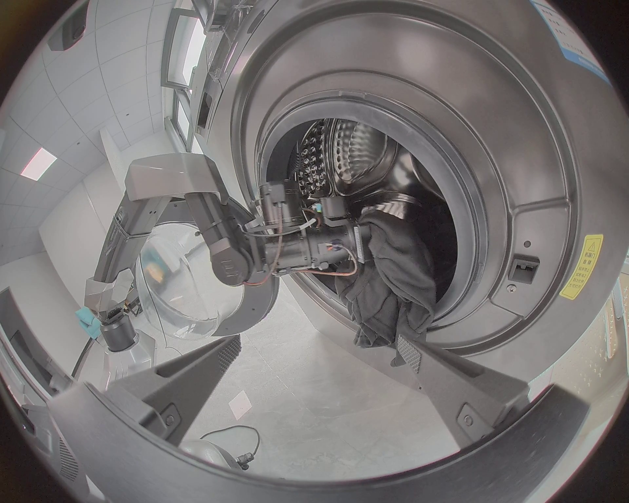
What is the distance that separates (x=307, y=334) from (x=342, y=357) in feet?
0.623

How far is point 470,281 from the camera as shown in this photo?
0.112 meters

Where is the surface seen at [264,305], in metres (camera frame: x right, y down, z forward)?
(-0.131, 0.140, 0.417)

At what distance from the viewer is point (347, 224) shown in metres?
0.229

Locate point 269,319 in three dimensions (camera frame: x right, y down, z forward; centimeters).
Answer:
(-23.7, 35.5, 82.3)

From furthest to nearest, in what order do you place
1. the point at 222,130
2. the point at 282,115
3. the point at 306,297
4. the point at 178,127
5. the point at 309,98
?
the point at 178,127 > the point at 306,297 > the point at 222,130 > the point at 282,115 > the point at 309,98

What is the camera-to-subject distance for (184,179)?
16.7 centimetres

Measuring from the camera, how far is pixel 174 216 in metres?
0.297

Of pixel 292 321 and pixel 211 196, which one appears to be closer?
pixel 211 196

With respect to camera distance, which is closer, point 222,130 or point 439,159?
point 439,159

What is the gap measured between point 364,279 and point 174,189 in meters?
0.286

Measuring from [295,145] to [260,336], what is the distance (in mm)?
798

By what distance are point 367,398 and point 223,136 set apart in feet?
2.344

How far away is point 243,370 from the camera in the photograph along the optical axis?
1.958 feet

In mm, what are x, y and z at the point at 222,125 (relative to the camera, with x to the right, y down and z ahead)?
(-157, -214, 225)

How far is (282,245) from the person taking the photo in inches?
8.86

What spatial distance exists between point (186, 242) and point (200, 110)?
26.7 centimetres

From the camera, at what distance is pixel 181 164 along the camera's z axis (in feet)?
0.534

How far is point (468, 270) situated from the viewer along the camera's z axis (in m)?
0.109

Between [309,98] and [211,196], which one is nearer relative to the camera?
[309,98]

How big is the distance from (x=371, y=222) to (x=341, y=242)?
0.159 ft

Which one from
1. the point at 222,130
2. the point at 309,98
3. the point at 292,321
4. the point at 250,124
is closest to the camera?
the point at 309,98

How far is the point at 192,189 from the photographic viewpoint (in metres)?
0.176
